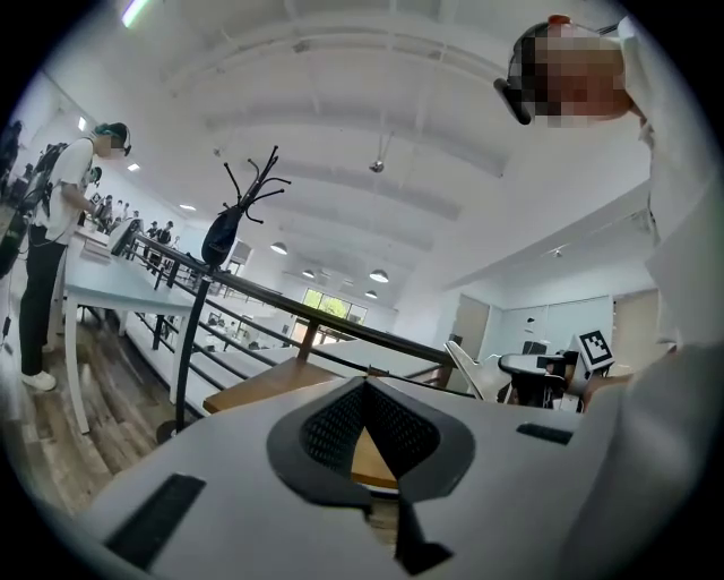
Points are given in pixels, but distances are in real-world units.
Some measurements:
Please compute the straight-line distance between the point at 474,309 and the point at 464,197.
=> Best guess: 2.576 metres.
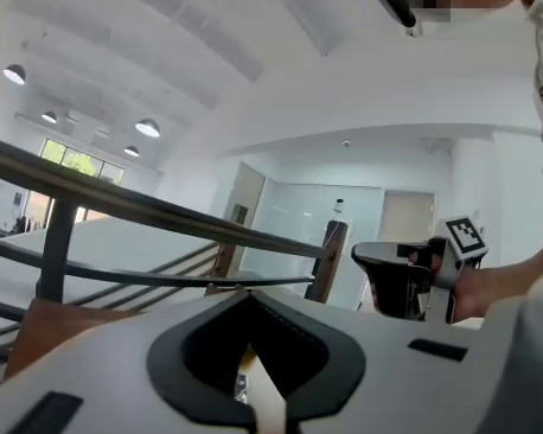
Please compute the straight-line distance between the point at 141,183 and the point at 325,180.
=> Best guess: 6.239 metres.
